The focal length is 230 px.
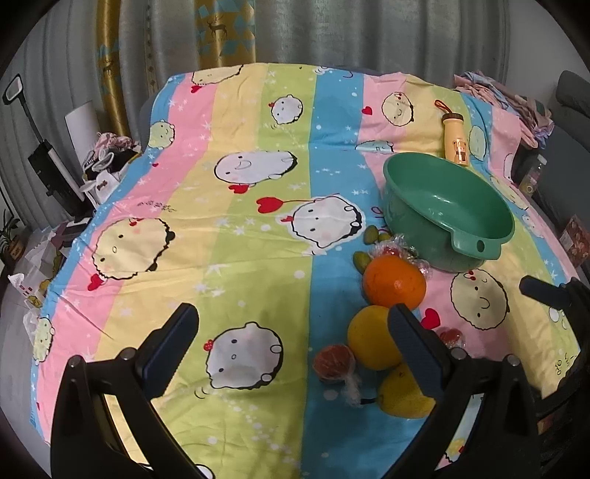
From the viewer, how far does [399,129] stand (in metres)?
0.469

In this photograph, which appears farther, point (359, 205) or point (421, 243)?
point (359, 205)

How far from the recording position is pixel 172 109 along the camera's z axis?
447 millimetres

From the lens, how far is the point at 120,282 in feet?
0.760

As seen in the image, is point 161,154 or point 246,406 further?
point 161,154

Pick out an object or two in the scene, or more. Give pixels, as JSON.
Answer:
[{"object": "tiny green fruits", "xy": [363, 258]}]

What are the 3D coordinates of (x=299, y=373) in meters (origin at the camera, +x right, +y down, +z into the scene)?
(0.003, 0.115, 0.174)

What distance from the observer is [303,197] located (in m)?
0.351

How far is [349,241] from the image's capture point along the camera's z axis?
0.281m

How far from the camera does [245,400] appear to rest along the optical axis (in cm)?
15.1

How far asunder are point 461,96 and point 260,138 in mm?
624

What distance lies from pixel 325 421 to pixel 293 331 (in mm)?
92

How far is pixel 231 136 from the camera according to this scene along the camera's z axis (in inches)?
19.55

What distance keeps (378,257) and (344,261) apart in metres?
0.053

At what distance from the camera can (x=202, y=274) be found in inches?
9.72

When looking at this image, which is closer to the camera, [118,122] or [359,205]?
[359,205]

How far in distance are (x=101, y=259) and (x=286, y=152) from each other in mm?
416

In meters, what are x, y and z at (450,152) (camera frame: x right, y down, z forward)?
(0.384, -0.220, 0.438)
